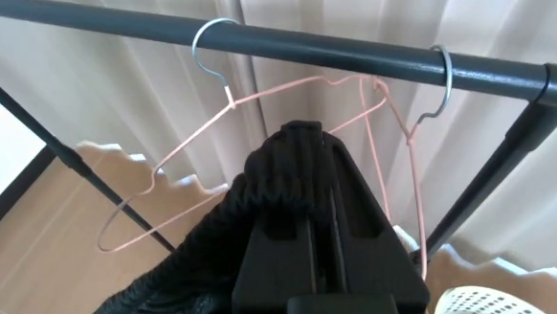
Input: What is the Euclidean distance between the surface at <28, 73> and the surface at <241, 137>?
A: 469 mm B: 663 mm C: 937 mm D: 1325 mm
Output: C
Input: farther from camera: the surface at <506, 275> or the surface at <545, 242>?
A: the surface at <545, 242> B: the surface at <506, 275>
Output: B
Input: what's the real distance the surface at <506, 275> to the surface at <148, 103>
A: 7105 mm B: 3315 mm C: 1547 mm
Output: C
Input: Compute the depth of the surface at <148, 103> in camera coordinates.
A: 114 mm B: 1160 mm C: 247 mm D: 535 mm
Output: B
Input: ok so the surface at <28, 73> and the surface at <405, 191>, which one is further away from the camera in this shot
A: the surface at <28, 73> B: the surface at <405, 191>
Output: A
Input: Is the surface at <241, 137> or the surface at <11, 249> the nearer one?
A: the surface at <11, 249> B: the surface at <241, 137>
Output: B
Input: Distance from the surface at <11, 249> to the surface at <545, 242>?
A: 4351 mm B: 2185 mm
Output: B
